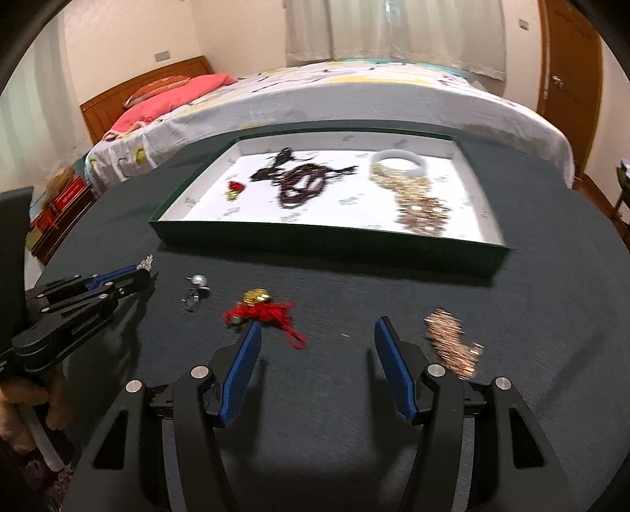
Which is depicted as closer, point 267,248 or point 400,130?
point 267,248

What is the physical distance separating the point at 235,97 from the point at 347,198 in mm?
606

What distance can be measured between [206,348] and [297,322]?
0.067m

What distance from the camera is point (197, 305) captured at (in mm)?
172

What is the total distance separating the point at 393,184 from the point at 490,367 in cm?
18.9

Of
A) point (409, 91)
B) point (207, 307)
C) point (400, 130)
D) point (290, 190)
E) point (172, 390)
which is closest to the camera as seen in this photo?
point (172, 390)

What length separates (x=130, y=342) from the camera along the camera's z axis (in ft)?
0.502

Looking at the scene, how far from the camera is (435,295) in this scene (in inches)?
5.99

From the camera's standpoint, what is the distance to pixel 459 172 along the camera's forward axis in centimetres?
24.0

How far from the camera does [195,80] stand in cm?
107.2

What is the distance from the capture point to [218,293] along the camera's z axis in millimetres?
177

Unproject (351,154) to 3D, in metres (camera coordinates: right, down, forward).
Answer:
(0.044, -0.146, 0.297)

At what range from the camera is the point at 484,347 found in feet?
0.396

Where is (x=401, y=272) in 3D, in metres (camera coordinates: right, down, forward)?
(0.060, 0.006, 0.168)

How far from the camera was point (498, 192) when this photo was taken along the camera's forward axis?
22.5cm

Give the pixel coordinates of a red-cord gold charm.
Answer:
(261, 310)

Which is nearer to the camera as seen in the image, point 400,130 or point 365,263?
point 365,263

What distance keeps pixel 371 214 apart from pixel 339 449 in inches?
7.26
